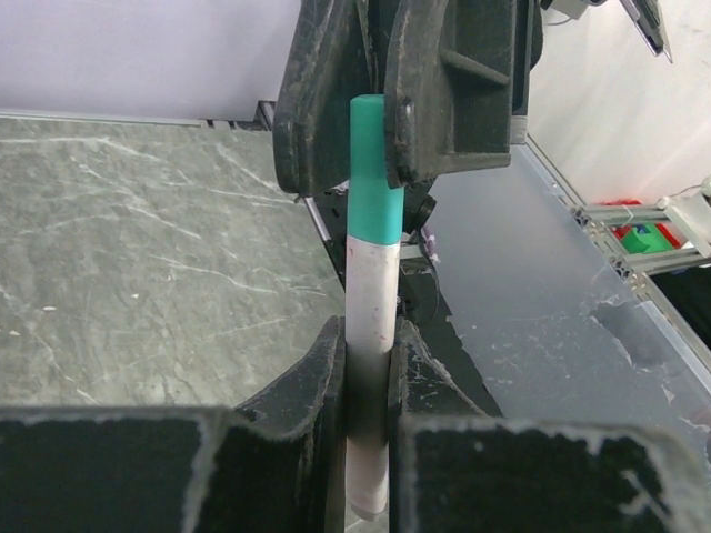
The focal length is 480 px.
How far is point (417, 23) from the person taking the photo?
9.1 centimetres

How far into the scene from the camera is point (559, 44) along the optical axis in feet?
3.754

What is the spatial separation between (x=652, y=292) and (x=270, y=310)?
0.646 m

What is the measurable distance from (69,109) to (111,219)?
218 mm

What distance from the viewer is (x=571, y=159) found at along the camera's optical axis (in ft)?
5.390

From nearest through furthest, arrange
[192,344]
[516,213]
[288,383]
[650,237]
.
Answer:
[288,383]
[192,344]
[516,213]
[650,237]

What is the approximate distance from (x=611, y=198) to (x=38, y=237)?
2189 mm

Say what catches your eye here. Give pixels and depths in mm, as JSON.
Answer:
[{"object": "pen", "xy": [373, 294], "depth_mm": 108}, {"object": "bench", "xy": [92, 255], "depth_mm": 482}, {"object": "teal cap", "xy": [376, 183], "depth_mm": 99}]

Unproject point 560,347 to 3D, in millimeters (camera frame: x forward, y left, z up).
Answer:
(616, -273, -107)

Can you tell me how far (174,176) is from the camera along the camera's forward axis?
58.5 centimetres

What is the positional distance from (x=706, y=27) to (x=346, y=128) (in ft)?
5.941

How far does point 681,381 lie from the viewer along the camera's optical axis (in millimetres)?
656

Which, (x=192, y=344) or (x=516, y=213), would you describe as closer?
(x=192, y=344)

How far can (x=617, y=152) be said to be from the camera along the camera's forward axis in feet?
5.800

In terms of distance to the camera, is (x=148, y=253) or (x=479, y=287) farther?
(x=479, y=287)

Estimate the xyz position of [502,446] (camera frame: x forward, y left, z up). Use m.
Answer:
(0.032, -0.010, -0.013)

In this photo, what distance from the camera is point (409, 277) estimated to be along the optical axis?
597 millimetres

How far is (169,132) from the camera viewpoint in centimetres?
62.8
